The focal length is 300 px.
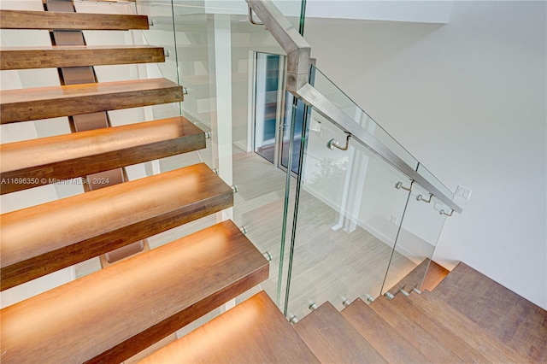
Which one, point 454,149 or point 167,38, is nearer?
point 167,38

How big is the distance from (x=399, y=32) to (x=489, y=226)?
6.98 ft

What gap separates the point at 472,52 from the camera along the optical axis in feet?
8.62

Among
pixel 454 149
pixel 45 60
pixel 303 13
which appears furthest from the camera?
pixel 454 149

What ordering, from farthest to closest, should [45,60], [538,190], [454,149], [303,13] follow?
1. [454,149]
2. [538,190]
3. [45,60]
4. [303,13]

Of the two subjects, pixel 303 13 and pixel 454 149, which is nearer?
pixel 303 13

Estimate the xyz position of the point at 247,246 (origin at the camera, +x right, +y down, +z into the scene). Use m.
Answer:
(-0.11, 0.26, 1.23)

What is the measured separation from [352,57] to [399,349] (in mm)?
3078

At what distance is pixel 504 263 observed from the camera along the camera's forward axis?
9.65ft

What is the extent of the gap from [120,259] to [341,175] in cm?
198

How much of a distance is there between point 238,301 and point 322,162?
1170mm

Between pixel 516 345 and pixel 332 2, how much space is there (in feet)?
9.88

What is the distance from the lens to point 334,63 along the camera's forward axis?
3838 millimetres

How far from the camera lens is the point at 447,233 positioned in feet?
10.9

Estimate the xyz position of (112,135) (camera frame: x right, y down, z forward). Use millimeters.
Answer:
(-720, -208, 1347)

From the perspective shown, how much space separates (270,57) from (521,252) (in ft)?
9.88

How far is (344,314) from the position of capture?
2012 mm

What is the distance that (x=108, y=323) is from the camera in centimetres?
90

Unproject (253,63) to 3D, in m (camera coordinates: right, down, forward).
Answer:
(-0.10, -0.60, 1.52)

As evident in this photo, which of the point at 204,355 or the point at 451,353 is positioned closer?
the point at 204,355

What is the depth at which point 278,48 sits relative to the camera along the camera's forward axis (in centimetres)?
108

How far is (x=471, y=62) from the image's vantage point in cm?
265

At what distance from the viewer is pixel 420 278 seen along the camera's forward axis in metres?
3.27
